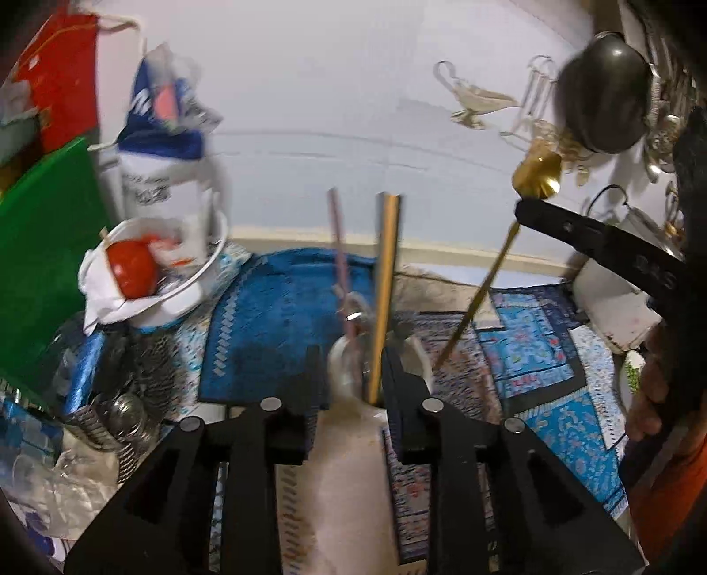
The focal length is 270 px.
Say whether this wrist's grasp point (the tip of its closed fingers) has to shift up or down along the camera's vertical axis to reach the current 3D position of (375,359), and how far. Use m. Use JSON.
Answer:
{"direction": "down", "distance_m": 0.035}

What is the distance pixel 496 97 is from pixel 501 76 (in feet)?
0.11

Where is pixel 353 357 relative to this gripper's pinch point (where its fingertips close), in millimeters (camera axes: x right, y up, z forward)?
(0, -31, 109)

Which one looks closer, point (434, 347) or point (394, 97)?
point (394, 97)

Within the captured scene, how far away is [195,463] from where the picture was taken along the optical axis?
0.166ft

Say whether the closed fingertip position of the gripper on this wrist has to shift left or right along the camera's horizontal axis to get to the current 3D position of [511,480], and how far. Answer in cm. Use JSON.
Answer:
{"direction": "right", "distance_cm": 4.0}

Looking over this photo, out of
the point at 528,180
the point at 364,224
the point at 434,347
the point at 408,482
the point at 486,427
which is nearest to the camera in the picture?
the point at 486,427

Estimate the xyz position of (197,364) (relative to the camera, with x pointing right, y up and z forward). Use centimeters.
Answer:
(-18.9, -9.6, 28.0)

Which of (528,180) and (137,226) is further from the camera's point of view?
(137,226)

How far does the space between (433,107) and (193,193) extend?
29.4 cm

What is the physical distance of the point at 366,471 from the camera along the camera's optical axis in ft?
0.77

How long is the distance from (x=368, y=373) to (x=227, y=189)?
0.30 metres

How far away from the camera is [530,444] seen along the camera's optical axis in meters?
0.06

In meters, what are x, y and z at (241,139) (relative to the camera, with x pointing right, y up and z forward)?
(-0.142, 0.184, 0.289)

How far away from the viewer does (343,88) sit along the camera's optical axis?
0.26 m

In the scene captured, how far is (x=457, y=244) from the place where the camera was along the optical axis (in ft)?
1.50

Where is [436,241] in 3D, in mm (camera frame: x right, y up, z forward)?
(141, 74, 447)

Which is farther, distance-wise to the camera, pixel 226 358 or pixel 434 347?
pixel 434 347

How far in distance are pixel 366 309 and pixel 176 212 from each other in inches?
8.02

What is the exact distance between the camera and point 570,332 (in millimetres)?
404

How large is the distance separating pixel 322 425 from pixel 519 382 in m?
0.29

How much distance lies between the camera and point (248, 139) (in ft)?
0.95

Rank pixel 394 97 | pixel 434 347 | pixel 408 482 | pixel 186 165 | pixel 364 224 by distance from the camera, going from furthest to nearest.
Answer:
pixel 364 224 → pixel 434 347 → pixel 394 97 → pixel 408 482 → pixel 186 165

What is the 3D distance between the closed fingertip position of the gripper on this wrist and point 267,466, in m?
0.08

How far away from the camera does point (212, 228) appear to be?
11.93 inches

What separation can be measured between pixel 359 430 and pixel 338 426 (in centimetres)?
2.3

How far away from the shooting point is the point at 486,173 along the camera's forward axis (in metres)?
0.35
